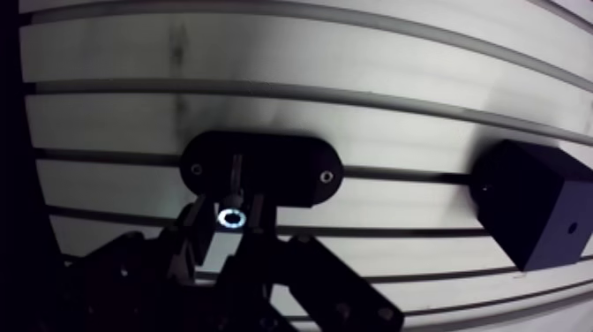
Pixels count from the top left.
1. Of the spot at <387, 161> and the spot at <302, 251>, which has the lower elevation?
the spot at <387, 161>
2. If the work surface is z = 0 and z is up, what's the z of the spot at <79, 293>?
5.1 in
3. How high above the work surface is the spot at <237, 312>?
5.5 in
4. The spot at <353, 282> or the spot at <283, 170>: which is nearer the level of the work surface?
the spot at <283, 170>
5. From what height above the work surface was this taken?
7.9 in
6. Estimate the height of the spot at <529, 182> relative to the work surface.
1.7 in
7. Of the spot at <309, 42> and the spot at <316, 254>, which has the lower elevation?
the spot at <309, 42>
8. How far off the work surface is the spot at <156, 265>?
4.6 in
